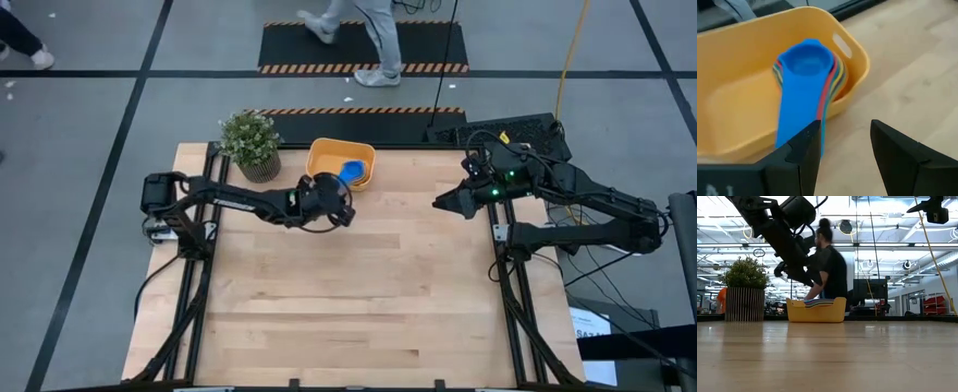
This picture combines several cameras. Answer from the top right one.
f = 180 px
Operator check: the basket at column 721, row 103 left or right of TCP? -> Confirmed: left.
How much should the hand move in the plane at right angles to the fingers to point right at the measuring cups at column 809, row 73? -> 34 millimeters to the left and 18 millimeters up to line up with the measuring cups at column 809, row 73.
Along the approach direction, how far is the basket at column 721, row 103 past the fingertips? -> 128 millimeters from the fingertips.
